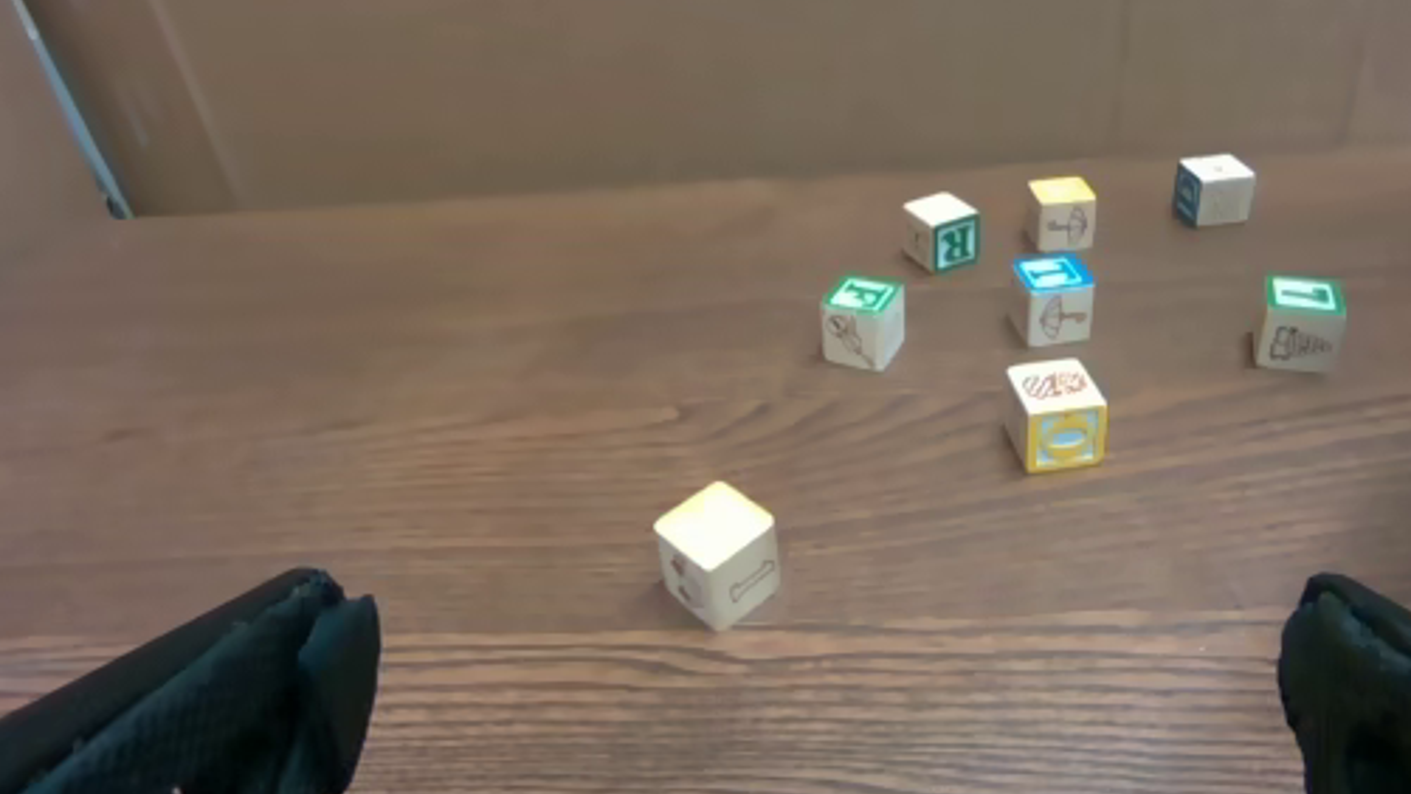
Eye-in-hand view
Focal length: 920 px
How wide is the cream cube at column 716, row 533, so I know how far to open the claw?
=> approx. 4.1 cm
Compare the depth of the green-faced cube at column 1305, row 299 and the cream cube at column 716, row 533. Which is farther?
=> the green-faced cube
